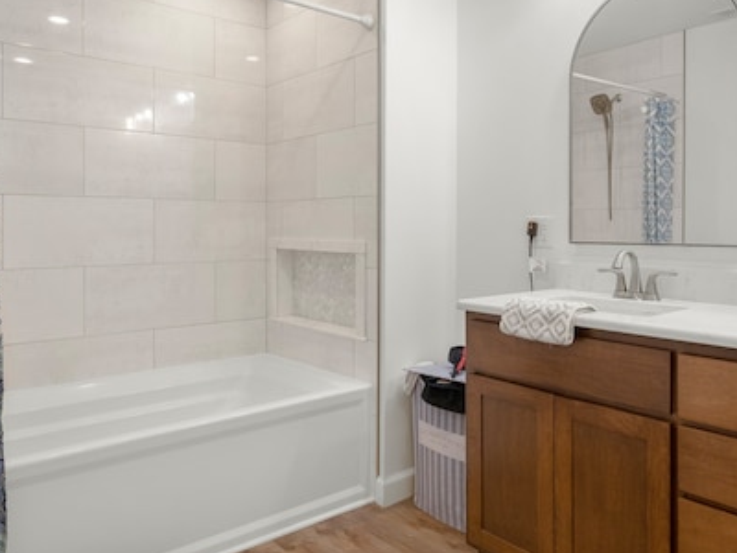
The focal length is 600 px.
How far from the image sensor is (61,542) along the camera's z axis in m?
2.00

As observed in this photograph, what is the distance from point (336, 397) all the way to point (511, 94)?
5.03 ft

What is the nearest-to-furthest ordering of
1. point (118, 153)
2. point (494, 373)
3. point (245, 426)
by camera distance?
point (494, 373)
point (245, 426)
point (118, 153)

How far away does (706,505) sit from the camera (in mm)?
1498

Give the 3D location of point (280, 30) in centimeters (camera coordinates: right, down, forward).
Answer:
(-48, -134, 318)

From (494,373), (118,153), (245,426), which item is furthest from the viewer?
(118,153)

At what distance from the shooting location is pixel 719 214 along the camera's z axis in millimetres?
1966

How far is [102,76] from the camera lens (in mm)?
2762

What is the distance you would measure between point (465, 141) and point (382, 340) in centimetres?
102

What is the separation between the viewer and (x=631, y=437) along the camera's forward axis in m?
1.64

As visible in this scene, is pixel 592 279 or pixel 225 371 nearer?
pixel 592 279

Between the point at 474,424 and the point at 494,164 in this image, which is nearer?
the point at 474,424

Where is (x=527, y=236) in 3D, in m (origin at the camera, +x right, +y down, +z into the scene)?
(0.68, -0.17, 2.55)

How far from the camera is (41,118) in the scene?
2.62 meters

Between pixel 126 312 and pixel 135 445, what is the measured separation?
0.98m

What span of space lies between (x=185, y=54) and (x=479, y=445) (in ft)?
7.73

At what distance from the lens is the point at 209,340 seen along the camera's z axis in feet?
10.4

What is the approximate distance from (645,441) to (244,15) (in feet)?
9.32

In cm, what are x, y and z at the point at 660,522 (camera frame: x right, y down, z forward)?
(76, 64, 158)

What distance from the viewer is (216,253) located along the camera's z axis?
3186mm

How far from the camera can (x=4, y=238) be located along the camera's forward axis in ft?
8.39

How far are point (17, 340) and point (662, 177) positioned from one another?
2694 mm

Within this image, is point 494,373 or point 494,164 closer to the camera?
point 494,373
